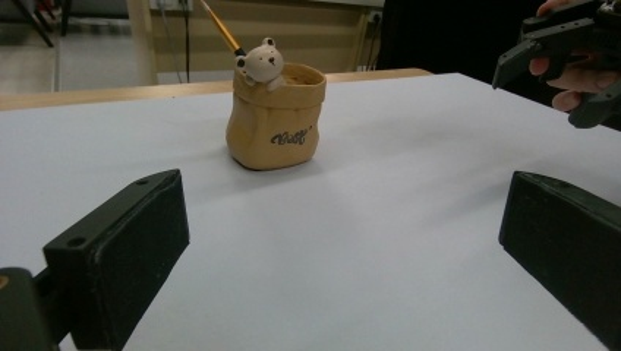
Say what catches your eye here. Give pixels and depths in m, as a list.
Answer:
- pot (274, 125): 0.256 m

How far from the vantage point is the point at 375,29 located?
1911 millimetres

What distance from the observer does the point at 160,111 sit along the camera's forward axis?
1.147ft

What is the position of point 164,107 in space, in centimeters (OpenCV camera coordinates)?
(-16.6, -7.8, 36.0)

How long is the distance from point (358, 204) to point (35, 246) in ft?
0.70

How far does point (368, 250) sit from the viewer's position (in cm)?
21.7

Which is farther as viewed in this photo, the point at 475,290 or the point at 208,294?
the point at 475,290

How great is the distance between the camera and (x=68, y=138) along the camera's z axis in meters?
0.28

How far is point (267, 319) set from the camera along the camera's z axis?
16.6 centimetres

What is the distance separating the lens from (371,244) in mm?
222

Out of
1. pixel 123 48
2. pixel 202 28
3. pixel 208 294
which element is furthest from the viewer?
pixel 123 48

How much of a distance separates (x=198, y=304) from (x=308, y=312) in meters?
0.06

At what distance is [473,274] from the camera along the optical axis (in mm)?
212

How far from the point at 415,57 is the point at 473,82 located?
655mm

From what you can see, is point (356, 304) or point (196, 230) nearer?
point (356, 304)

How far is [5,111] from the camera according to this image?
0.30m

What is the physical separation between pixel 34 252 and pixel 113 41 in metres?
3.53

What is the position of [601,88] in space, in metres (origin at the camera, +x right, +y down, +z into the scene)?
(0.241, -0.073, 0.262)
